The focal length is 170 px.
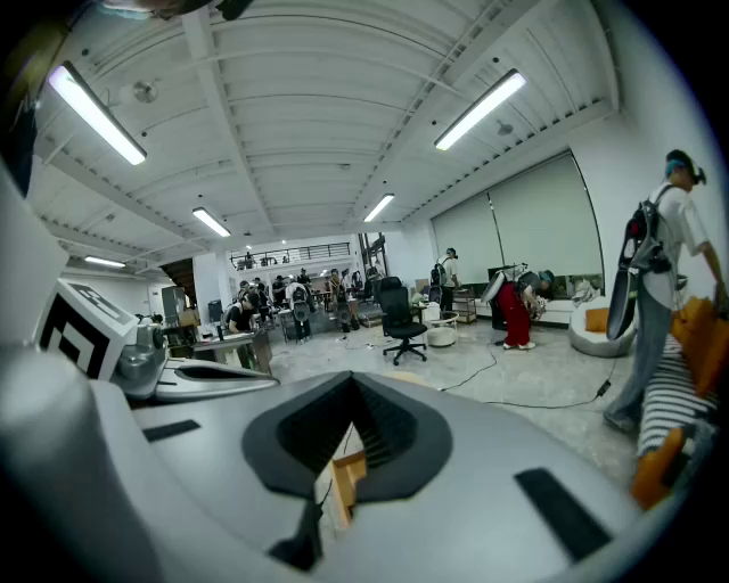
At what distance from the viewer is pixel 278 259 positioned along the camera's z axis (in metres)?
4.519

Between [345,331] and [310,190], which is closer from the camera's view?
[310,190]

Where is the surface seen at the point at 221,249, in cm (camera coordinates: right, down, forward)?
(-314.3, -90.5, 340.5)

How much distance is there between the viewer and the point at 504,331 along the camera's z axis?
216.4cm

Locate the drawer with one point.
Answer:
[346,475]

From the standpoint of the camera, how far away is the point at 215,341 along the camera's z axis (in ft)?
5.002

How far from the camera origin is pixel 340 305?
393.6 centimetres

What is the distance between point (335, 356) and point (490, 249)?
11.483ft

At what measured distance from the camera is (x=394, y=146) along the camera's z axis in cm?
178.2

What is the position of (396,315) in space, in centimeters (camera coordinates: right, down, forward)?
(61.4, 40.6, 243.5)

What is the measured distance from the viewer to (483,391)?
1.172 meters

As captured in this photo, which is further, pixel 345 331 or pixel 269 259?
pixel 269 259

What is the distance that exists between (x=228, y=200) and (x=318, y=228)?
7.545 ft

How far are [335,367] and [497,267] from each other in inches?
133.48

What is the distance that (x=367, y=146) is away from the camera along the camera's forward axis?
70.83 inches

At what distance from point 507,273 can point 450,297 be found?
53.39 inches

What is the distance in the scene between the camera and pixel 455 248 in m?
3.614

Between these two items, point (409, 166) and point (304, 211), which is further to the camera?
point (304, 211)
